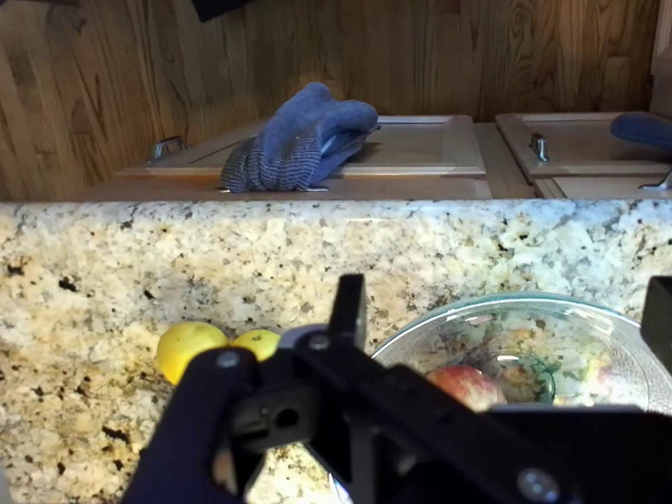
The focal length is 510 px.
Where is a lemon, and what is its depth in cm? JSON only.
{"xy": [188, 338], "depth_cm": 44.7}
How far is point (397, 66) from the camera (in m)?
1.28
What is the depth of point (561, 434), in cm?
9.0
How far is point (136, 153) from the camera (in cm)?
141.2
